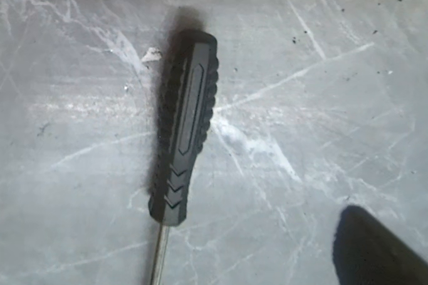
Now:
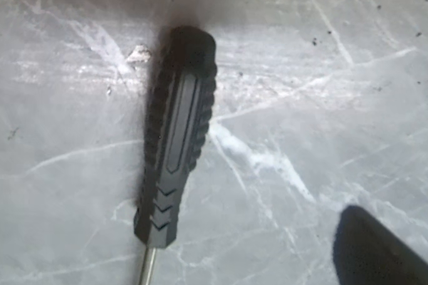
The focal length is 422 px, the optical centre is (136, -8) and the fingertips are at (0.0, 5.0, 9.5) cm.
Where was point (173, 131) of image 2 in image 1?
[185, 116]
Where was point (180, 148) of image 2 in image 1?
[190, 131]
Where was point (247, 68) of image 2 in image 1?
[241, 64]
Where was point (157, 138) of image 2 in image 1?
[171, 123]
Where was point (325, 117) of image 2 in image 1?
[306, 105]
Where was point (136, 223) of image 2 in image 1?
[150, 208]
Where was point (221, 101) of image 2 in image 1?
[221, 93]
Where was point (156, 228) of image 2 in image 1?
[170, 207]
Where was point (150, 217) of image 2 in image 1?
[164, 197]
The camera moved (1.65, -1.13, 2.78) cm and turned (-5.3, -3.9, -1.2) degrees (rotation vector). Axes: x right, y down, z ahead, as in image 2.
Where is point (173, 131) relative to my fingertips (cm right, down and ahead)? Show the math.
In image 1: (185, 116)
Lens distortion: small
Without the rotation = (185, 116) rotated by (5.3, 3.9, 1.2) degrees = (211, 77)
Shift in y = 77 - 131 = -54 px
Pixels from centre = 77 - (-8) = 85 px
Depth = (focal length * move down - pixels from centre * move ahead) / shift = (422 * (-1.13) - 85 * 2.78) / (-54) = (-476.86 - 236.3) / (-54) = -713.16 / (-54) = 13.2 cm
Right of the camera ≈ 1.2 cm
Down from the camera ≈ 4.1 cm
From the fingertips = (right, down, depth) - fingertips = (1.2, 4.1, 13.2) - (0.0, 5.0, 9.5) = (1.2, -0.9, 3.7) cm
Between the fingers? no
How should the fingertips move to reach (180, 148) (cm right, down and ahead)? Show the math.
In image 1: (190, 131)
Lens distortion: small
Without the rotation = (190, 131) rotated by (5.3, 3.9, 1.2) degrees = (215, 91)
Shift in y = 91 - 148 = -57 px
Pixels from centre = 91 - (-8) = 99 px
Depth = (focal length * move down - pixels from centre * move ahead) / shift = (422 * (-1.13) - 99 * 2.78) / (-57) = (-476.86 - 275.22) / (-57) = -752.08 / (-57) = 13.2 cm
Right of the camera ≈ 1.4 cm
Down from the camera ≈ 4.6 cm
From the fingertips = (right, down, depth) - fingertips = (1.4, 4.6, 13.2) - (0.0, 5.0, 9.5) = (1.4, -0.4, 3.7) cm
Between the fingers? no
